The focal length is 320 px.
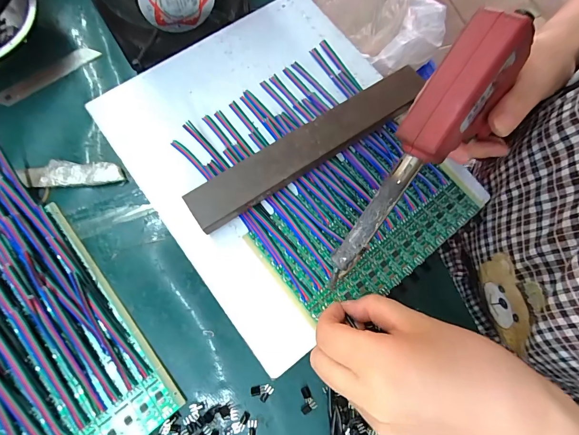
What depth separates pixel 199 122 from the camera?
0.840 ft

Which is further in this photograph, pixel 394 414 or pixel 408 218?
pixel 408 218

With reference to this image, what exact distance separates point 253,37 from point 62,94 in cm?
18.3

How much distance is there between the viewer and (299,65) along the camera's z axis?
0.280 metres

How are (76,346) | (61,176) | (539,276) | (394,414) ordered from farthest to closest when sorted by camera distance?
(61,176) > (76,346) > (539,276) > (394,414)

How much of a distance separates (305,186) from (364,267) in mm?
75

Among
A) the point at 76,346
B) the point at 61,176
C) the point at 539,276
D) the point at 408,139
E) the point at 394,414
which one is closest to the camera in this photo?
the point at 394,414

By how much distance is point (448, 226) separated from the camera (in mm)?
251

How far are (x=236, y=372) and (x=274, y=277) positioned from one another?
83 mm

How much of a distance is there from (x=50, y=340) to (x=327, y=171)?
9.49 inches

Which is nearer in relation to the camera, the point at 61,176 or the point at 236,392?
the point at 236,392

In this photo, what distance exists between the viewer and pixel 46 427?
0.220 meters

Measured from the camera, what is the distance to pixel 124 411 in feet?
0.755

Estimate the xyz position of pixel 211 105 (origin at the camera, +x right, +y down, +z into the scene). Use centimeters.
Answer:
(-6.4, -9.2, 26.5)

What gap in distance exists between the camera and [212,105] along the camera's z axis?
10.44 inches

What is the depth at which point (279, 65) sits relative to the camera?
0.279 metres

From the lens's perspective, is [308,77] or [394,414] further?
[308,77]

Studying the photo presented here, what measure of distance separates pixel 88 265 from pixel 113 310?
0.142ft

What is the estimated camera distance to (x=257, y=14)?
293mm

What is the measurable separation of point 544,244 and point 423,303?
9.9 centimetres

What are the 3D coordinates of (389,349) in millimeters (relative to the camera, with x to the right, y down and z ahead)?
(50, 66, 163)

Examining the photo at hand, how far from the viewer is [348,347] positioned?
6.68 inches

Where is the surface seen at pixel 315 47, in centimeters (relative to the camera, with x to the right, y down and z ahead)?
(2.3, -14.9, 28.3)
